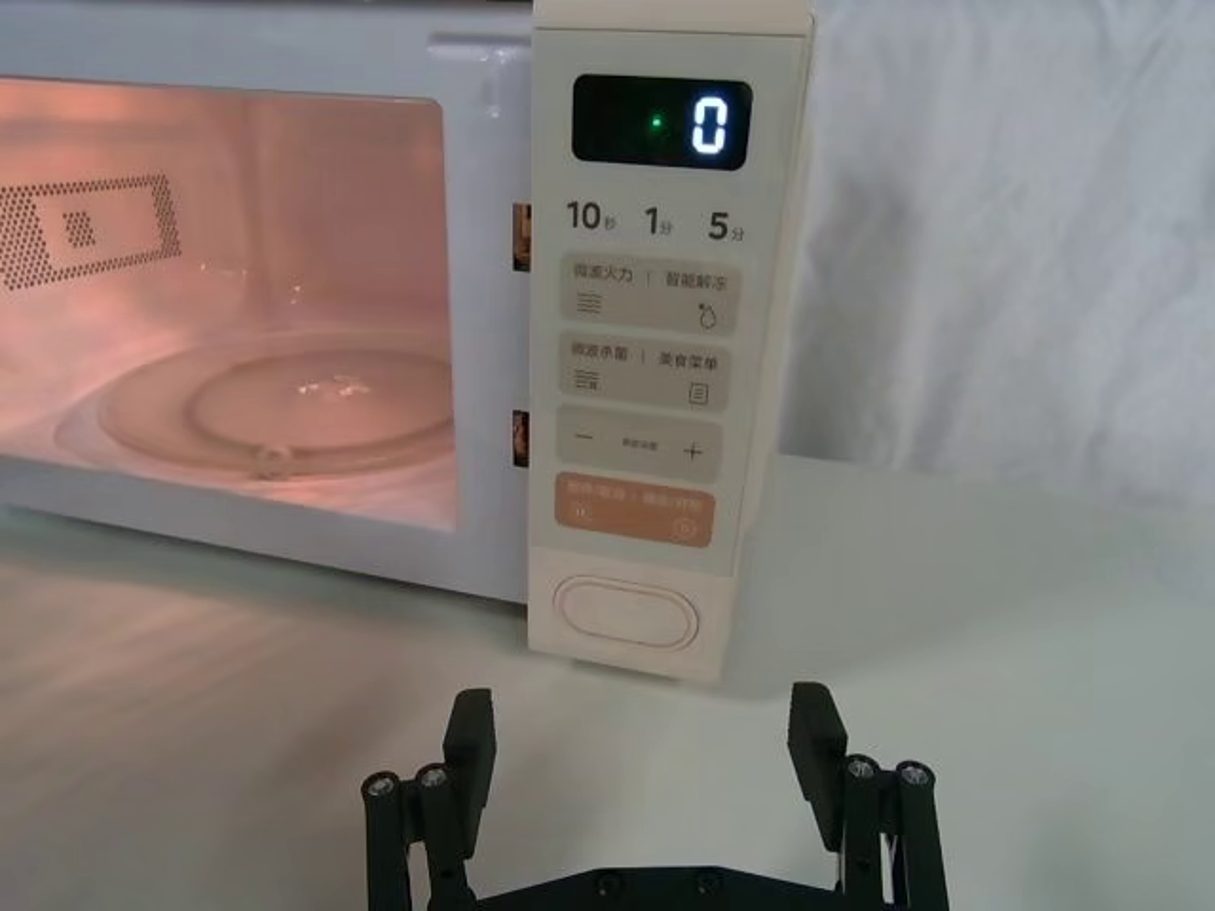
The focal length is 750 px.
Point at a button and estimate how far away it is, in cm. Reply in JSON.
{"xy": [625, 615], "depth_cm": 29.4}
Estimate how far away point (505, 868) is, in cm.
23.8
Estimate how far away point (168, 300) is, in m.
0.52
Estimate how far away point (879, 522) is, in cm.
45.2
